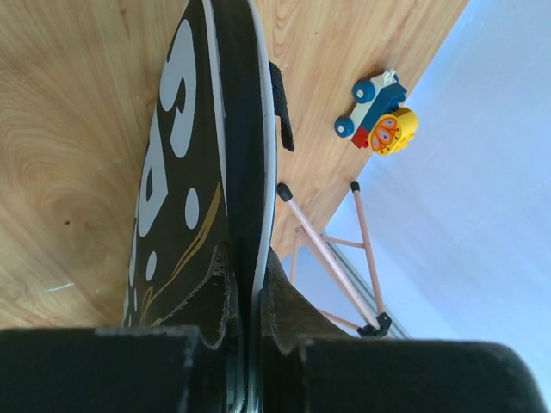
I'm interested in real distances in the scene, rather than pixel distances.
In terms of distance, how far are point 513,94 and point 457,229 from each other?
288mm

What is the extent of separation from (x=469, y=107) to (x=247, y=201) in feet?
1.934

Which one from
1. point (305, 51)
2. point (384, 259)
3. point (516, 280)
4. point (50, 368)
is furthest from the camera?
point (384, 259)

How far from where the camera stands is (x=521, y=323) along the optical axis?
2.398 ft

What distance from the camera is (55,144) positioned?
251 mm

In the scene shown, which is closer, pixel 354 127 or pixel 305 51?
pixel 305 51

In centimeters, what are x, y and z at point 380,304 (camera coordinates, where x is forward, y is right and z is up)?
(70.7, 19.6, -18.3)

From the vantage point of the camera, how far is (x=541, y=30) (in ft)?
1.529

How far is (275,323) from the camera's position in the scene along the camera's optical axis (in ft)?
0.254

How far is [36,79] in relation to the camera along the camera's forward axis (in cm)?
20.7

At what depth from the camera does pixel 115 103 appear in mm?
258

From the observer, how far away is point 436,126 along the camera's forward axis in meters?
0.650

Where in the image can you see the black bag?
(175, 172)

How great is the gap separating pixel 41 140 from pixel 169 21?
0.382ft

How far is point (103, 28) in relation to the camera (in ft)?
0.691

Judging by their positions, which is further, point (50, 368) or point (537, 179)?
point (537, 179)

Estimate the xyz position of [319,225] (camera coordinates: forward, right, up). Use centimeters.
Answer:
(100.8, 11.7, -5.2)

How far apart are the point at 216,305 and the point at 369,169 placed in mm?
795
